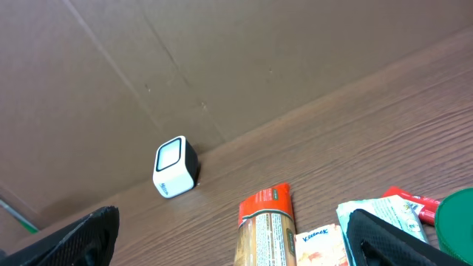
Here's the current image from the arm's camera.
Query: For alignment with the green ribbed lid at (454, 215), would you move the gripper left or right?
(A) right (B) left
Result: A
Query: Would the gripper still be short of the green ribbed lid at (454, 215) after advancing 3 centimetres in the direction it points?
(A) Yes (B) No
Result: A
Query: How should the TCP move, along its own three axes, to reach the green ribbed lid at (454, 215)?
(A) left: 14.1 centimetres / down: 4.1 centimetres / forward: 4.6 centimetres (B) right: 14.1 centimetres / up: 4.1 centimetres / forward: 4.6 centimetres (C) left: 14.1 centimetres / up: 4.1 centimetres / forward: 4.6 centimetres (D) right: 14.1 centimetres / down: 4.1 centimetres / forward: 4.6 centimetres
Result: D
